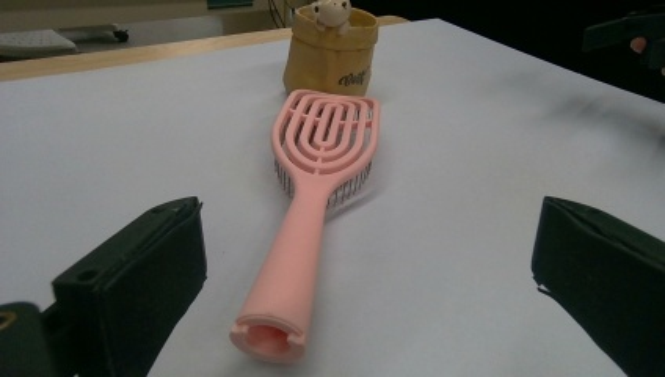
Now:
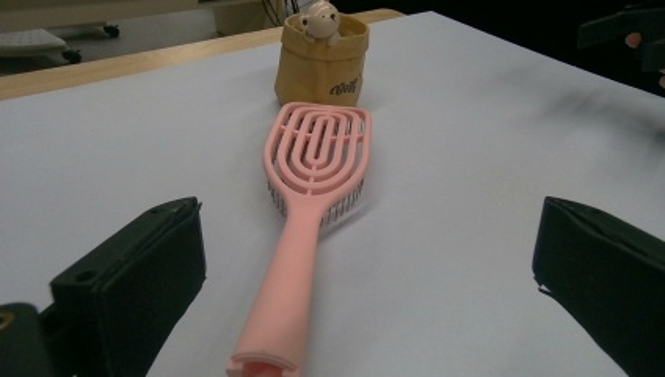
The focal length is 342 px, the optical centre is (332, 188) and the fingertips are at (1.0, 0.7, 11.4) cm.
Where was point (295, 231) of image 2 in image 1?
[301, 207]
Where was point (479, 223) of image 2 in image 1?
[484, 215]
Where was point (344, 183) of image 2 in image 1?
[352, 163]
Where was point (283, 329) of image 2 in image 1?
[288, 295]
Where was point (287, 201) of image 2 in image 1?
[295, 180]
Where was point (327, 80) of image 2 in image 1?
[335, 70]
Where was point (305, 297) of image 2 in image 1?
[310, 271]
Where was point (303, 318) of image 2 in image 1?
[308, 289]
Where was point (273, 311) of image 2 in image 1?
[279, 280]
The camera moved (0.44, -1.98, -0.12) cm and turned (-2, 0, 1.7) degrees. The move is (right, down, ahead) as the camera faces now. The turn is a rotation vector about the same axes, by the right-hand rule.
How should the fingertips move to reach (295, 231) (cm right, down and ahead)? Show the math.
In image 1: (301, 207)
Lens distortion: small
Without the rotation = (301, 207) rotated by (2, 0, -1.7) degrees = (301, 196)
Parallax in y = 196 - 231 = -35 px
Pixels from centre = 196 - 188 = 8 px
Depth = (focal length * move down - pixels from centre * move ahead) / parallax = (342 * (-1.98) - 8 * (-0.12)) / (-35) = (-677.16 - (-0.96)) / (-35) = -676.2 / (-35) = 19.3 cm
Right of the camera = (x - centre x) * depth / focal length = (295 - 332) * 19.3 / 342 = -2.1 cm
Down from the camera = (y - centre y) * depth / focal length = (231 - 188) * 19.3 / 342 = 2.4 cm
From the fingertips = (right, down, depth) - fingertips = (-2.1, 2.4, 19.3) - (1.0, 0.7, 11.4) = (-3.1, 1.7, 7.9) cm
Would closing now pinch that exact spot? no
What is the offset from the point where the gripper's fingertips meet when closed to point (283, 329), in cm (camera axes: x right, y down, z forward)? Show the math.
In image 1: (288, 295)
Lens distortion: small
Without the rotation = (288, 295) rotated by (2, 0, -1.7) degrees = (291, 283)
Parallax in y = 283 - 329 = -46 px
Pixels from centre = 283 - 188 = 95 px
Depth = (focal length * move down - pixels from centre * move ahead) / parallax = (342 * (-1.98) - 95 * (-0.12)) / (-46) = (-677.16 - (-11.4)) / (-46) = -665.76 / (-46) = 14.5 cm
Right of the camera = (x - centre x) * depth / focal length = (283 - 332) * 14.5 / 342 = -2.1 cm
Down from the camera = (y - centre y) * depth / focal length = (329 - 188) * 14.5 / 342 = 6.0 cm
From the fingertips = (right, down, depth) - fingertips = (-2.1, 6.0, 14.5) - (1.0, 0.7, 11.4) = (-3.1, 5.3, 3.1) cm
Would closing now pinch that exact spot? no
